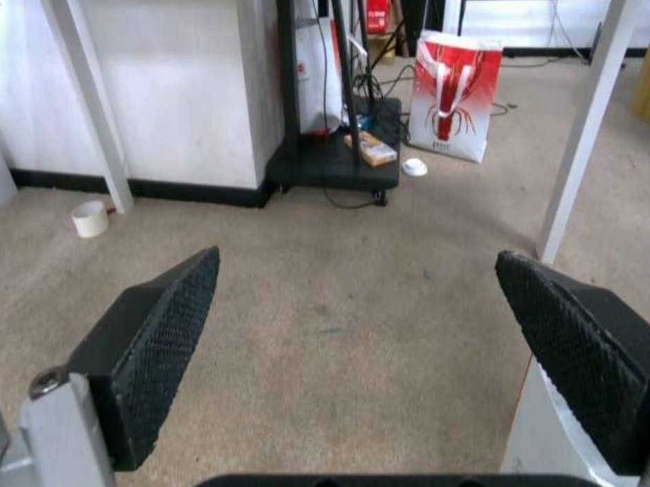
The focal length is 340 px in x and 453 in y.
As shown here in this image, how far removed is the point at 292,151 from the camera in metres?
1.074

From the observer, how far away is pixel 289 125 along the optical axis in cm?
104.3

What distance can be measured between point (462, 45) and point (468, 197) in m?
0.414

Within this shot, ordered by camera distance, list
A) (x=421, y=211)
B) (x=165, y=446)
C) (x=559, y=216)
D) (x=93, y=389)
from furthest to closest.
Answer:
(x=421, y=211) > (x=559, y=216) > (x=165, y=446) > (x=93, y=389)

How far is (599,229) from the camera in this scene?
927mm

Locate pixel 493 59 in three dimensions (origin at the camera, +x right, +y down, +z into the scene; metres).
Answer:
(0.557, -0.458, 1.109)

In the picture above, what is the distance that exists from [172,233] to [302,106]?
49.2cm

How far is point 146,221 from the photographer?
3.327 ft

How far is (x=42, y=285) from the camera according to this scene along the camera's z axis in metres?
0.828

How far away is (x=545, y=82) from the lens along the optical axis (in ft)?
6.627

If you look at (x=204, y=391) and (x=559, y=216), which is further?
(x=559, y=216)

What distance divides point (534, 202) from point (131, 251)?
1191 mm

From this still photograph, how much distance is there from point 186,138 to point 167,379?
40.39 inches

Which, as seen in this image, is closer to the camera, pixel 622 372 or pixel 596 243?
pixel 622 372

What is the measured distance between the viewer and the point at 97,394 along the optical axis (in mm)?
64

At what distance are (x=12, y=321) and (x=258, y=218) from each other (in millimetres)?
589

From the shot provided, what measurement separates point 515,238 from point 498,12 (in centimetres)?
210.8

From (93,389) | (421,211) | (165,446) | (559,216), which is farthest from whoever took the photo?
(421,211)

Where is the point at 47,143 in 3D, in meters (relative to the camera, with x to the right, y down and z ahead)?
(-0.921, -0.249, 1.113)

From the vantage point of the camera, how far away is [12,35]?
3.181ft

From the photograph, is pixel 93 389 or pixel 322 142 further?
pixel 322 142

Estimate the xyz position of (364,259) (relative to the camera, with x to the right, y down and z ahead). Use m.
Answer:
(0.099, 0.032, 0.860)

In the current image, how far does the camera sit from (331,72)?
1.075 m
